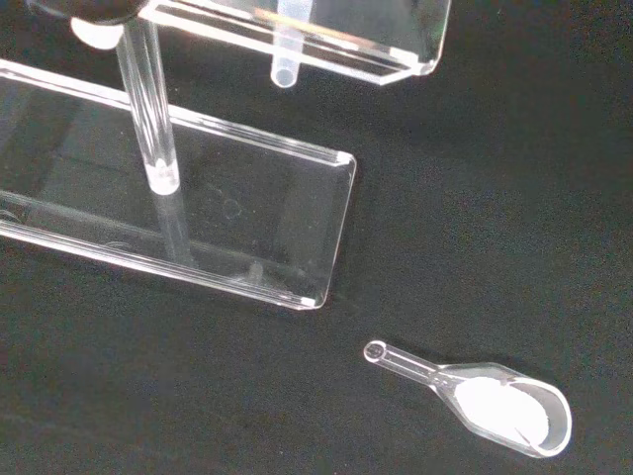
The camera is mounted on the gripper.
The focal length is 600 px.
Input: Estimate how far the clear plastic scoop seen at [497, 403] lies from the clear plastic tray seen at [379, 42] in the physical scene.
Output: 21.5 centimeters
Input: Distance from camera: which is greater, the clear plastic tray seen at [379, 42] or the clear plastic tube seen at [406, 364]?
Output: The clear plastic tube
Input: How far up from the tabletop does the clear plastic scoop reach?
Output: 1.5 centimeters
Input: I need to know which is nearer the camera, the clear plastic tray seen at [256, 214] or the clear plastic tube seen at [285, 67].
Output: The clear plastic tube
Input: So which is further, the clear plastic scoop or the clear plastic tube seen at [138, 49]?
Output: The clear plastic scoop
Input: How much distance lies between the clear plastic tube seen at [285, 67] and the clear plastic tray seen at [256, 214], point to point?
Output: 12.3 centimeters
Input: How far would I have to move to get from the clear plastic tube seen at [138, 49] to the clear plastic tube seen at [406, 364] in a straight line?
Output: 19.6 centimeters
